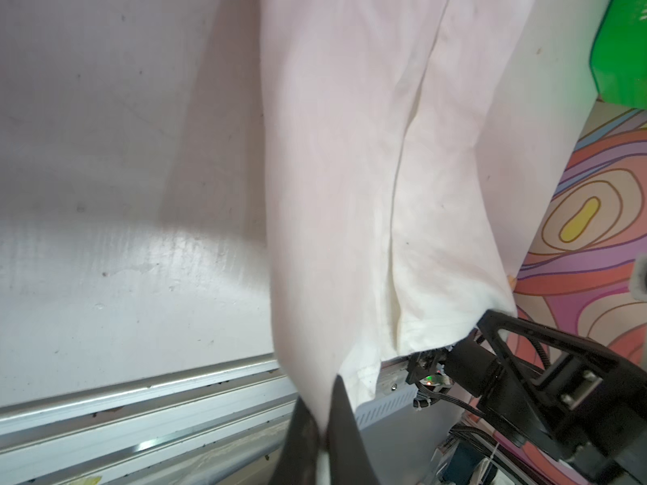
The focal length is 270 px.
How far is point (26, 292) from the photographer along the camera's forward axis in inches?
4.21

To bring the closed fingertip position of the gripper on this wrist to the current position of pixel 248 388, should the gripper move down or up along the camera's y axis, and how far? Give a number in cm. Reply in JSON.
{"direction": "down", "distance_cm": 5.1}

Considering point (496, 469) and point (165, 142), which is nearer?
point (165, 142)

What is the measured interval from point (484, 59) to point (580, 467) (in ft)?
0.95

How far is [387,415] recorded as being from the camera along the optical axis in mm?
377

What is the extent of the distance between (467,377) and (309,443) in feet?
1.28

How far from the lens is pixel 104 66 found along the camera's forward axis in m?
0.10

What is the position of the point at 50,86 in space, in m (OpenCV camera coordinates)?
(-0.095, -0.051, 0.092)

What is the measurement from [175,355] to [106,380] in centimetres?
3.2

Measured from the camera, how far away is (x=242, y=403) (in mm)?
202

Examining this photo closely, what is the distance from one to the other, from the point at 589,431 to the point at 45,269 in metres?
0.32

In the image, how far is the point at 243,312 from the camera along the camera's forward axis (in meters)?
0.17

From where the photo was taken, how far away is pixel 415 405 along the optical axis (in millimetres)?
426

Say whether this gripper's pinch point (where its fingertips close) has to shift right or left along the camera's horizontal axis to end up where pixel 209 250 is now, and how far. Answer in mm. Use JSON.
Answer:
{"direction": "left", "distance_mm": 60}

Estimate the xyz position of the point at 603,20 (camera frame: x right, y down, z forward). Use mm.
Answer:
(396, -294, 386)

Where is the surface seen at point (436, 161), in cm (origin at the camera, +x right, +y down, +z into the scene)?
(9.5, -6.4, 23.0)

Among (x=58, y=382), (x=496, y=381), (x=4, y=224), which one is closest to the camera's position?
(x=4, y=224)

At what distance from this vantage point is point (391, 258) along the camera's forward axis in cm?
21.3

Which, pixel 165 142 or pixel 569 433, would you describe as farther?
pixel 569 433

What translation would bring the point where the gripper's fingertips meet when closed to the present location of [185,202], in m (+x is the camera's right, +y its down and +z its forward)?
(-0.065, -0.068, 0.037)

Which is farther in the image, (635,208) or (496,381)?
(635,208)

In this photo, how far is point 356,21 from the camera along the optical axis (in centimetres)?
14.0

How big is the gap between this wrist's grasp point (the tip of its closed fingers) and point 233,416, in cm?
14.5

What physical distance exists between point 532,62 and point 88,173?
410 millimetres

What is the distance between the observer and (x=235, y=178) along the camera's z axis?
14.2 cm

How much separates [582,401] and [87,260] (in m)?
0.31

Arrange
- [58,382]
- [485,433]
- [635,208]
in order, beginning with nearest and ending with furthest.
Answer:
[58,382] → [635,208] → [485,433]
